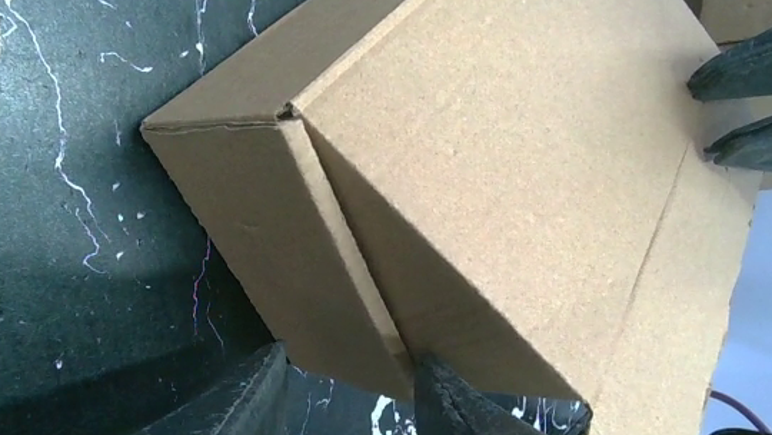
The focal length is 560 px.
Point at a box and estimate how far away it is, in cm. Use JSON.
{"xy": [448, 165], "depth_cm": 12.3}
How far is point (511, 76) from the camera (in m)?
0.142
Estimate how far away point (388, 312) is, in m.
0.140
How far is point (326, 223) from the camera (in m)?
0.120
